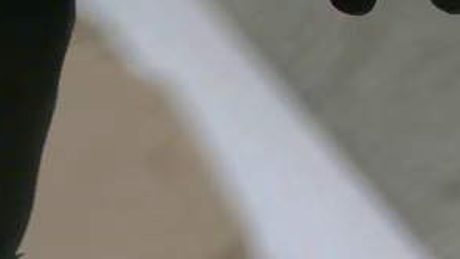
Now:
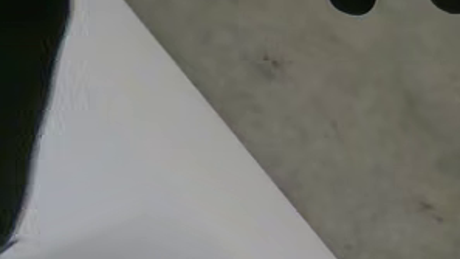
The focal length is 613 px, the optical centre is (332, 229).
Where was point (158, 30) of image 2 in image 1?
[351, 158]
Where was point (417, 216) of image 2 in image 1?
out of view
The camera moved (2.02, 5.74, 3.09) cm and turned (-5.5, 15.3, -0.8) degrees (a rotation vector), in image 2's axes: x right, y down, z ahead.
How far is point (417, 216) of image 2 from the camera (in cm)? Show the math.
In image 1: out of view, so can't triangulate
Estimated depth ~ 60.6 cm
